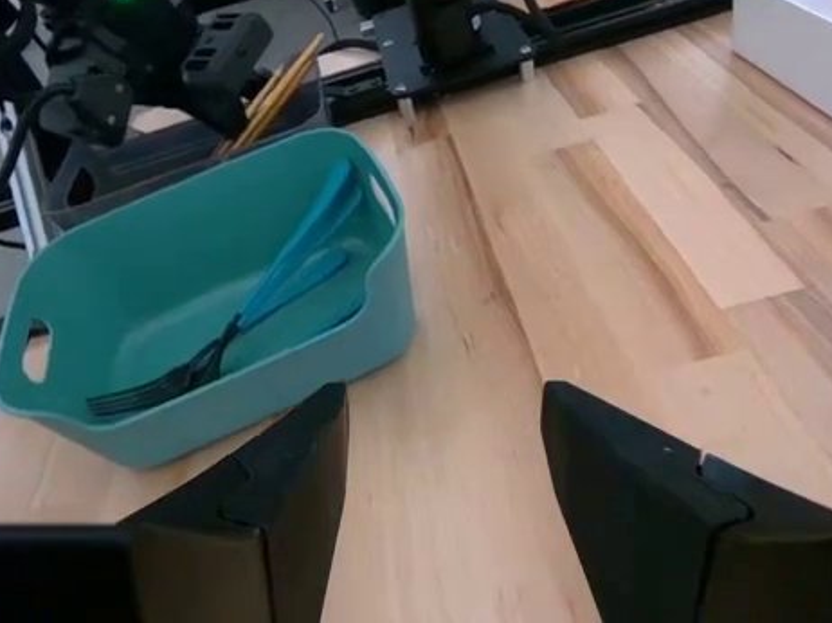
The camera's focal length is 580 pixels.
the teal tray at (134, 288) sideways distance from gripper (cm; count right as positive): -17.8
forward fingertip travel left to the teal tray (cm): 25.0
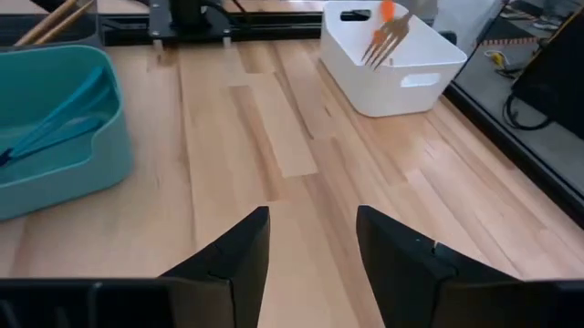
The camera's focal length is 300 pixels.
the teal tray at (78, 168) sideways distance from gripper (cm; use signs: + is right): -18.1
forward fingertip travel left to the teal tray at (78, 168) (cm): 12.4
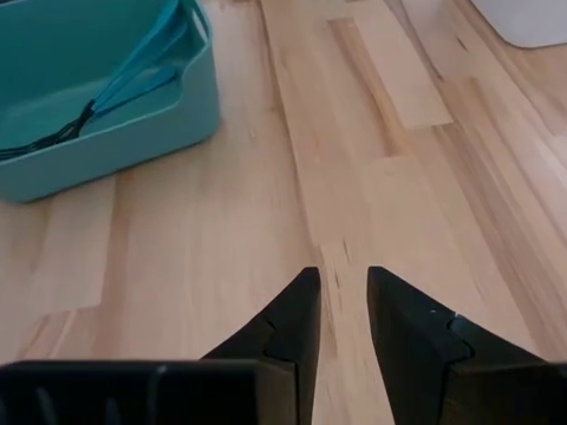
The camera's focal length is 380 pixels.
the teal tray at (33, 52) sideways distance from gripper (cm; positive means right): -24.2
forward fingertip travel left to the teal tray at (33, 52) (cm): 24.5
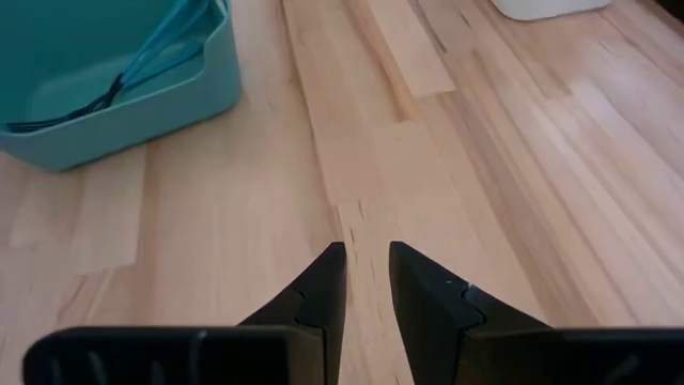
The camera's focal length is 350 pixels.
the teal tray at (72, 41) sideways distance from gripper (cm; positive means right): -25.2
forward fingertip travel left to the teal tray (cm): 24.2
